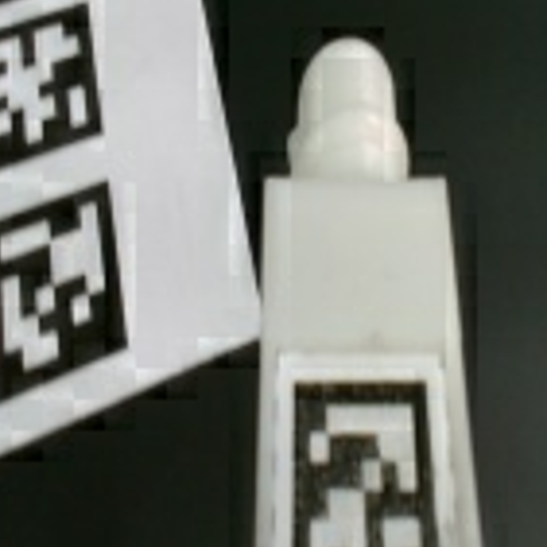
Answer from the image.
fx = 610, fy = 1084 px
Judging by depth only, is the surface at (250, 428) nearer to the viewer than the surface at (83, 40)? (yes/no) yes
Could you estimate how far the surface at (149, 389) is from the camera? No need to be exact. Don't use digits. two hundred twenty-six millimetres
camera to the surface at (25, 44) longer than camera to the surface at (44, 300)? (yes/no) yes
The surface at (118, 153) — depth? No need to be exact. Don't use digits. two hundred sixty-two millimetres
